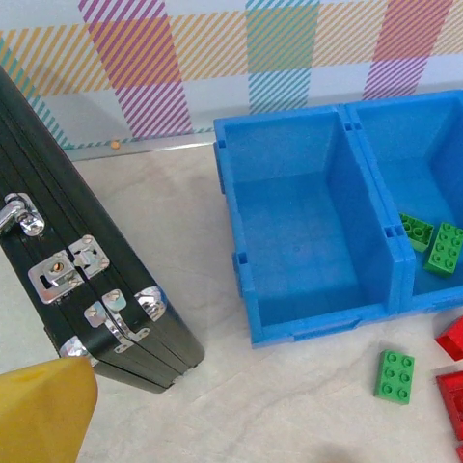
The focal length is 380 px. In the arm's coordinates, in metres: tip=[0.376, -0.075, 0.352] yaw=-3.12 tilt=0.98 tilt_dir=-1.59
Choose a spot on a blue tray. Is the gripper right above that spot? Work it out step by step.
Blue tray: pixel (320, 327)
Where the gripper would land: (263, 433)
Offset right in the image ≈ 0.056 m
Offset up in the image ≈ 0.093 m
Image right, in the arm's axes = (cos(yaw), sin(yaw)) = (cos(-3.12), sin(-3.12)) = (-1.000, -0.022)
Image up, in the arm's axes = (-sin(yaw), cos(yaw)) = (0.022, -1.000)
Move = offset right · image right + offset up · image up = 0.056 · (-1.000, -0.022) + 0.093 · (0.022, -1.000) = (-0.054, -0.094) m
Goal = tip + move = (0.376, -0.075) + (-0.054, -0.094) = (0.322, -0.169) m
Length of the move = √((-0.054)² + (-0.094)²) = 0.108 m
Lined up (within 0.02 m)? 0.108 ≥ 0.02, so no
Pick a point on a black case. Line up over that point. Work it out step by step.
Black case: pixel (66, 242)
Where the gripper would land: (263, 433)
Offset right in the image ≈ -0.125 m
Offset up in the image ≈ 0.096 m
Image right, in the arm's axes = (cos(yaw), sin(yaw)) = (cos(-3.12), sin(-3.12)) = (-1.000, -0.022)
Image up, in the arm's axes = (-sin(yaw), cos(yaw)) = (0.022, -1.000)
Move = offset right · image right + offset up · image up = -0.125 · (-1.000, -0.022) + 0.096 · (0.022, -1.000) = (0.127, -0.093) m
Goal = tip + move = (0.376, -0.075) + (0.127, -0.093) = (0.503, -0.168) m
Length of the move = √(0.127² + (-0.093)²) = 0.157 m
Already lined up (within 0.02 m)? 0.157 ≥ 0.02, so no
